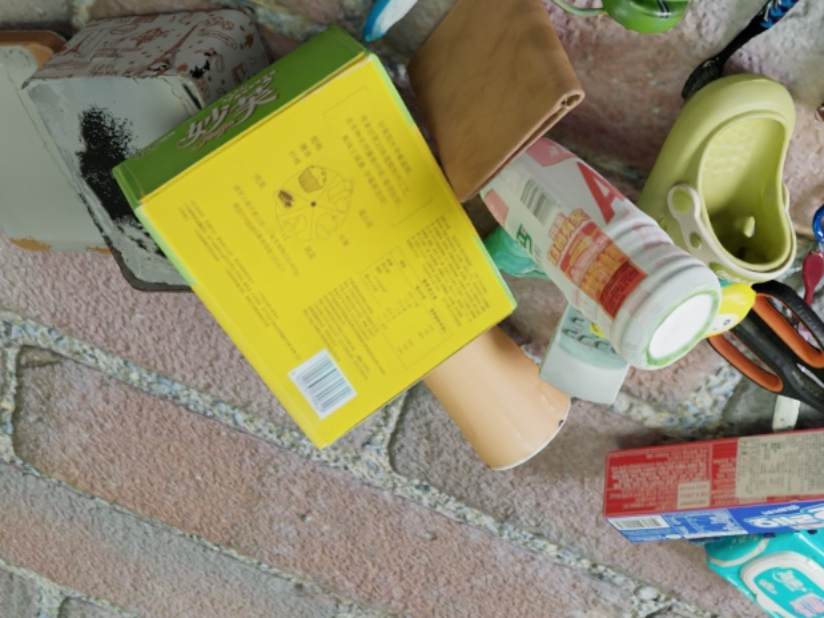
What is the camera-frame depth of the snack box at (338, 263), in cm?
73.8
